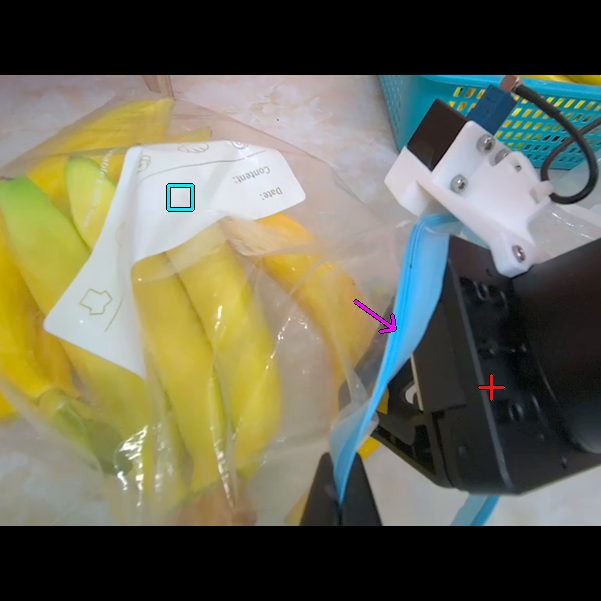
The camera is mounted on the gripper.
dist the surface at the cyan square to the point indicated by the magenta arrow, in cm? Around 13.0 centimeters, point to point.
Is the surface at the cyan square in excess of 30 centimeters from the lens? no
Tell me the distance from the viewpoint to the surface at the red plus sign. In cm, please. Estimated at 9.3 centimeters.
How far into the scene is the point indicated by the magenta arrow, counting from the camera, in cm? Somewhere near 9.4 centimeters.
